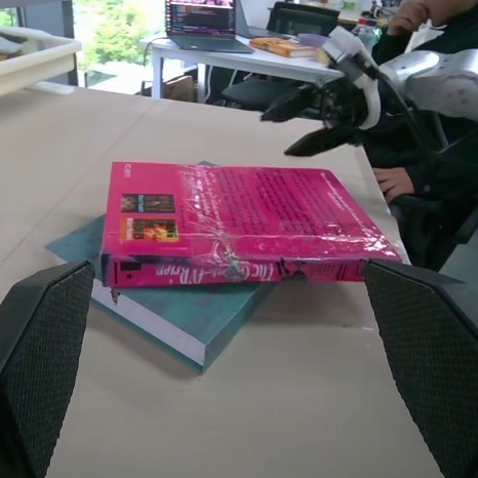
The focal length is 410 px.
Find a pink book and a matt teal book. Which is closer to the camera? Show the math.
Pink book: at (186, 225), depth ≈ 31.9 cm
Matt teal book: at (193, 320), depth ≈ 26.9 cm
Compare the depths: 26.9 < 31.9
Answer: matt teal book
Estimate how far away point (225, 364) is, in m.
0.28
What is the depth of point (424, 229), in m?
0.89
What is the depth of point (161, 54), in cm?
121.8
